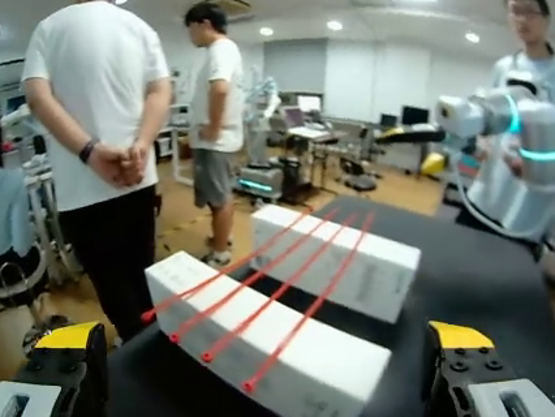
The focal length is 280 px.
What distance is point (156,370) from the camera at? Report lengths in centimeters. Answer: approx. 27.9 centimeters
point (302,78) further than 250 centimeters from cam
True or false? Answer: true
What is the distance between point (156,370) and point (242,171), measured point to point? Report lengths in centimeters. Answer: approx. 270.8 centimeters
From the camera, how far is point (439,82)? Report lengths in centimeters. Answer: approx. 371.2 centimeters
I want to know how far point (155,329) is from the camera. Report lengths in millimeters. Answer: approx. 344 millimeters
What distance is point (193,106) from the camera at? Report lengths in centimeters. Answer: approx. 137.7 centimeters
